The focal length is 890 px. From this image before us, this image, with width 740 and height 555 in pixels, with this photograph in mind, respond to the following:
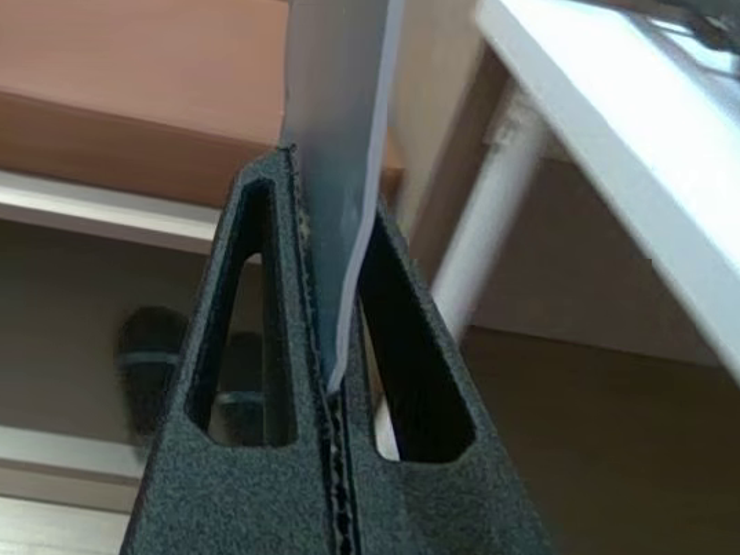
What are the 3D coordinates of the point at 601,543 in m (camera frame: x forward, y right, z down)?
(1.335, 0.315, 0.369)

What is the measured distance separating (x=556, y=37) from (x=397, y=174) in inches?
11.35

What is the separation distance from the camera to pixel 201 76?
0.96m

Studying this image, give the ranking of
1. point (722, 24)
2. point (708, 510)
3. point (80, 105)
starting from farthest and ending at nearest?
point (708, 510), point (80, 105), point (722, 24)

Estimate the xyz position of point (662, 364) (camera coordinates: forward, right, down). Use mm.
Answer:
(1731, 516, 154)

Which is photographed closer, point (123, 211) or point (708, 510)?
point (123, 211)

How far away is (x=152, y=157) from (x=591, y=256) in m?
0.91

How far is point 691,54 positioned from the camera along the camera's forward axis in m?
0.74

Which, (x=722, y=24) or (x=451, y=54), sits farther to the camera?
(x=451, y=54)

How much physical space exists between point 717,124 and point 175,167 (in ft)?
1.64

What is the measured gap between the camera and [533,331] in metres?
1.66

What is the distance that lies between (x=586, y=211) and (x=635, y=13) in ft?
2.48

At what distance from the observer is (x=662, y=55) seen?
0.72m

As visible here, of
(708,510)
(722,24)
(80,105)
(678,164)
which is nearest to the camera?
(678,164)

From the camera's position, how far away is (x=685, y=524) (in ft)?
4.68

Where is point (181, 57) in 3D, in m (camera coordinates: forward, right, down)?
(0.989, -0.214, -0.251)

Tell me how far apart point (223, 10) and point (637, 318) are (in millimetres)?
934

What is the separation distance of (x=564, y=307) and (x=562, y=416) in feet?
0.69

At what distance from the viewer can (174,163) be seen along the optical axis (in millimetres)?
886

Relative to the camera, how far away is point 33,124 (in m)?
0.84

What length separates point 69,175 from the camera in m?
0.87

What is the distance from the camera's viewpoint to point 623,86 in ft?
2.05

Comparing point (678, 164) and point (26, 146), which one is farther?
point (26, 146)
